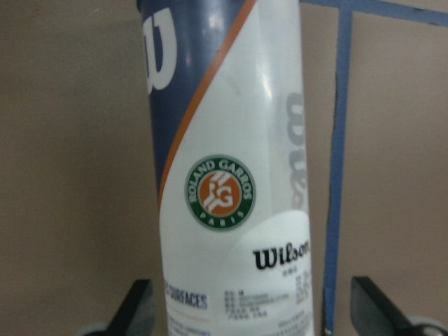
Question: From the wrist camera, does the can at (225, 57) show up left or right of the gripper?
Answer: left

